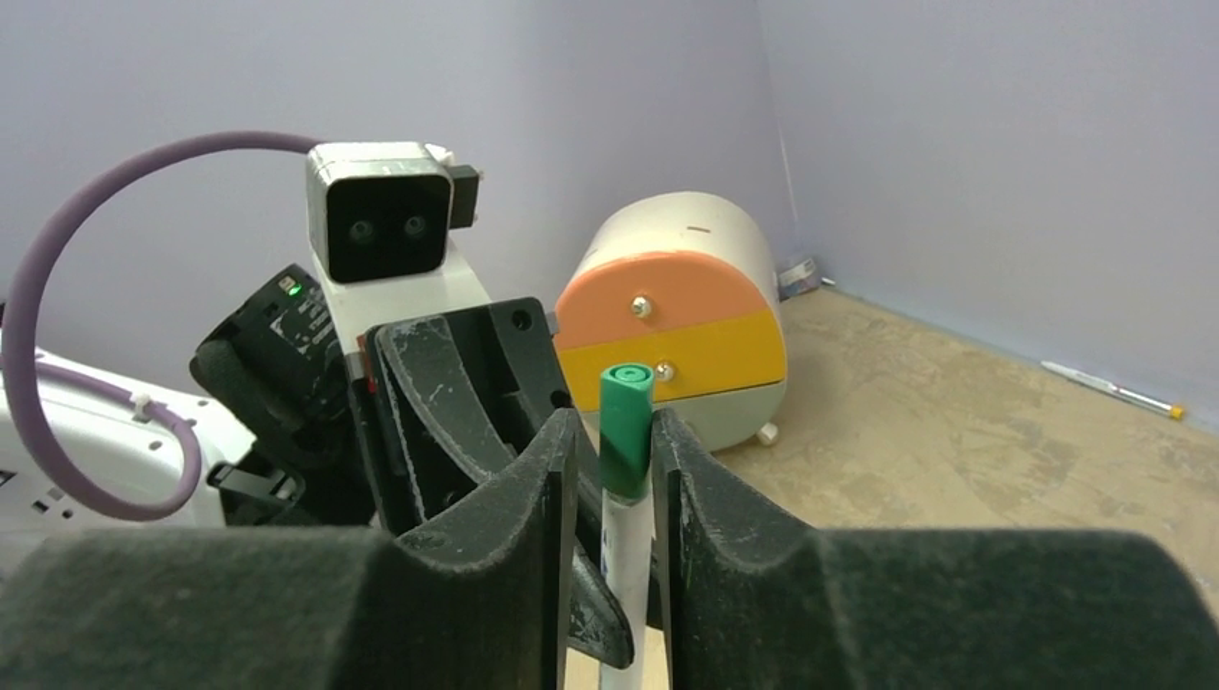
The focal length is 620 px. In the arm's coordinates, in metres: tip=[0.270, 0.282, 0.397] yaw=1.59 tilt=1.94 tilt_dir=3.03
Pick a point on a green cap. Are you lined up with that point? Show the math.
Green cap: pixel (624, 423)
Spot straight below the gripper: below the picture
Gap right in the picture ≈ 0.005 m
Gap up in the picture ≈ -0.011 m, after correcting for the viewing angle (in raw pixels, the point is above the landing spot)
Picture right, in the arm's axes = (cos(yaw), sin(yaw)) = (cos(1.59), sin(1.59)) = (-0.019, 1.000)
Picture up, in the arm's axes = (-sin(yaw), cos(yaw)) = (-1.000, -0.019)
Move = gap right × picture right + gap up × picture up = 0.005 × (-0.019, 1.000) + (-0.011) × (-1.000, -0.019) = (0.011, 0.005) m
Target = tip + move = (0.270, 0.282) + (0.011, 0.005) = (0.281, 0.287) m
Length of the move = √(0.011² + 0.005²) = 0.012 m
Lined up (within 0.02 m)? 0.012 < 0.02, so yes
